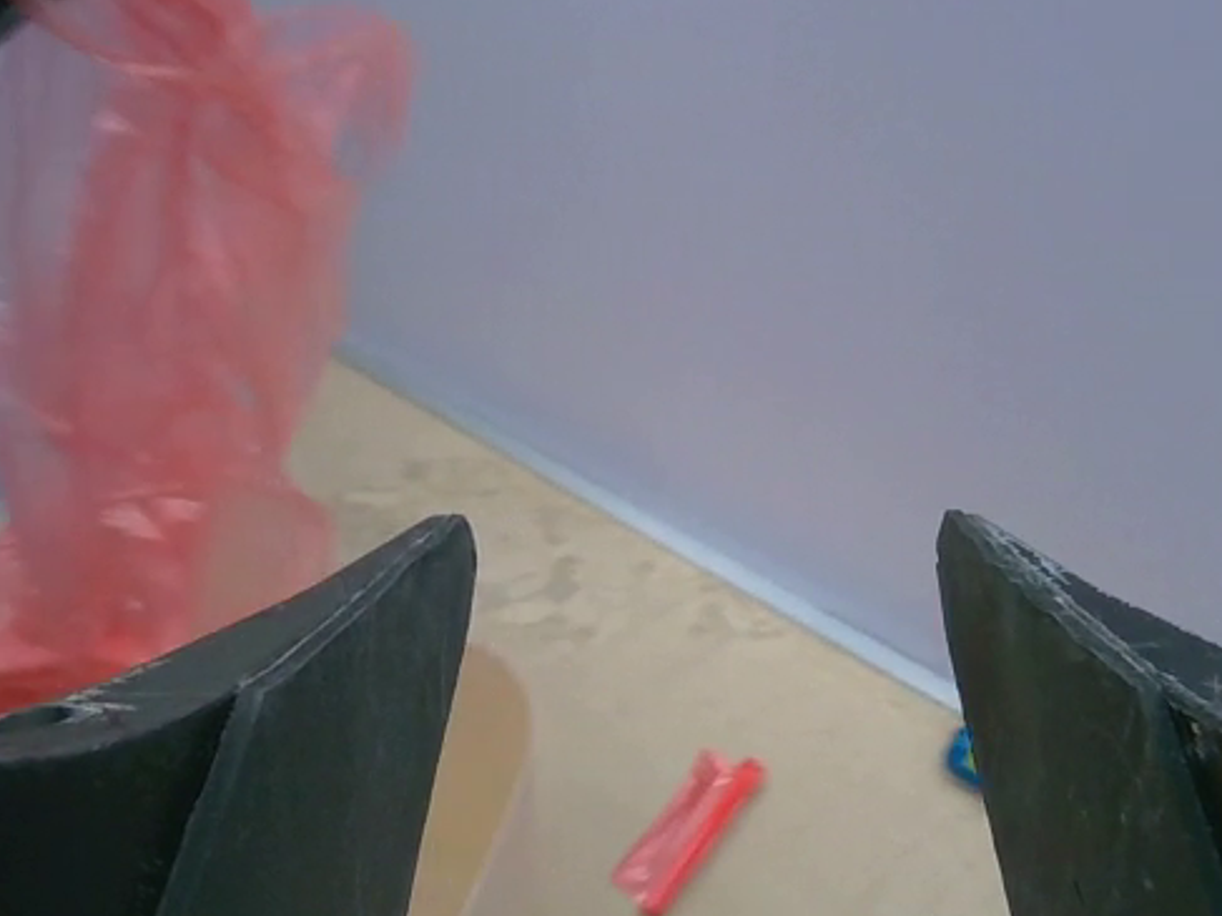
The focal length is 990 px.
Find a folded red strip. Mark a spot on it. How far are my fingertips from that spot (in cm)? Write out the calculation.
Where the fingertips would meet: pixel (703, 536), depth ~ 14.9 cm
Folded red strip: pixel (688, 829), depth ~ 65.4 cm
Forward = object depth - fingertip depth = 65.4 - 14.9 = 50.5 cm
Right of the fingertips ~ -1.4 cm
Down from the fingertips ~ 25.6 cm
Total distance = sqrt(forward**2 + right**2 + down**2) = sqrt(50.5**2 + (-1.4)**2 + 25.6**2) = 56.6 cm
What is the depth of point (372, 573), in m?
0.116
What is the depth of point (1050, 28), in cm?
49.3
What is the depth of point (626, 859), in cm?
64.0
